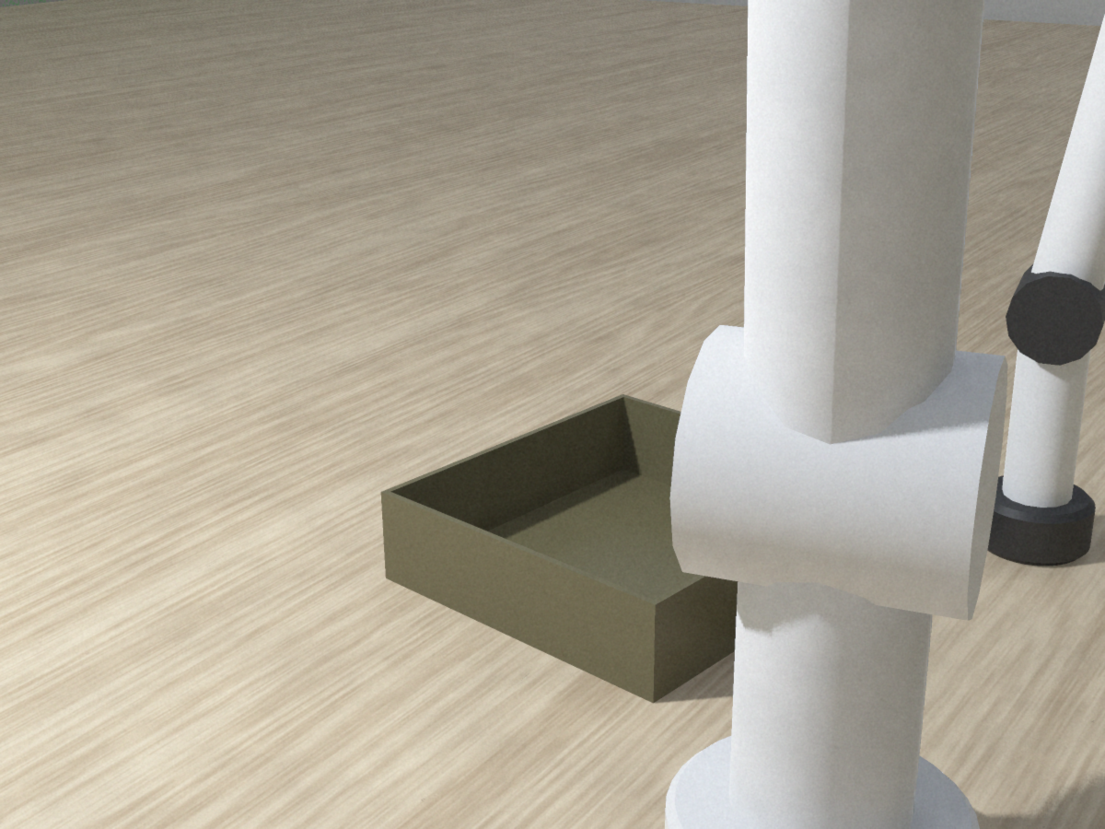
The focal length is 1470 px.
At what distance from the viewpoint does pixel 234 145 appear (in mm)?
2232

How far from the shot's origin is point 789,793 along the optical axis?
0.589 meters

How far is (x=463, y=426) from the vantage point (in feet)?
3.749

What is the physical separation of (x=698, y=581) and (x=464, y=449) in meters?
0.360

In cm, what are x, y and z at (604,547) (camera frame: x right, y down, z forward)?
(3.3, 8.5, 93.6)

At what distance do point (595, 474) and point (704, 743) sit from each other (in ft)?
1.059

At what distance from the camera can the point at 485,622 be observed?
0.849 metres

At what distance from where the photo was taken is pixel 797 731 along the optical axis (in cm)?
57.8

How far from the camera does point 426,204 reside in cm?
185.1

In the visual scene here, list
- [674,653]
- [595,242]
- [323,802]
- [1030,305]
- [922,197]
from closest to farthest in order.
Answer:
[922,197] → [323,802] → [674,653] → [1030,305] → [595,242]

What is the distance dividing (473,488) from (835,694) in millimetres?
410

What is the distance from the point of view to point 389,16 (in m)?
3.938

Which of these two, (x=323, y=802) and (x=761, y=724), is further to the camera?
(x=323, y=802)

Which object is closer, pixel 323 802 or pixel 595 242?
pixel 323 802

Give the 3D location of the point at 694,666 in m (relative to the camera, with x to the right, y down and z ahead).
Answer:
(0.077, 0.136, 0.792)

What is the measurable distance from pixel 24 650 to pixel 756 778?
1.456 feet

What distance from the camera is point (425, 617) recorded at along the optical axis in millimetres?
859
